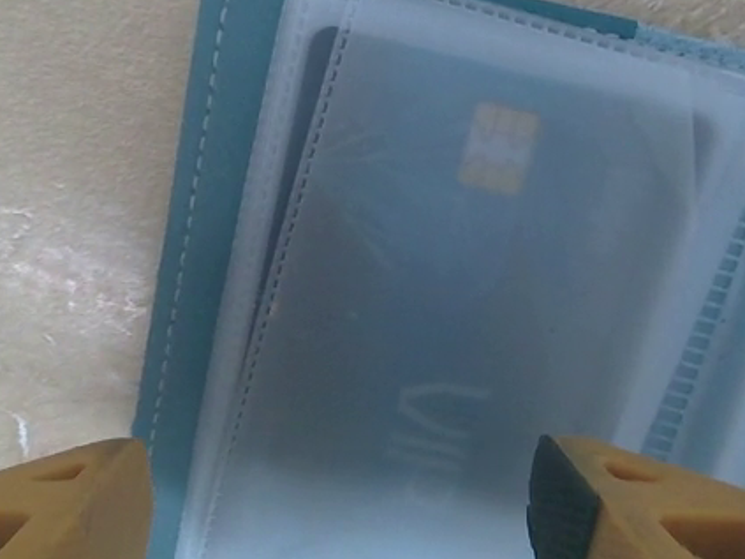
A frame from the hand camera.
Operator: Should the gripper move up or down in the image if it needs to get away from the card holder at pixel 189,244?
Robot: down
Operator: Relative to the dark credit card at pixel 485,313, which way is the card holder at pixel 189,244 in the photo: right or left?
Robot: left
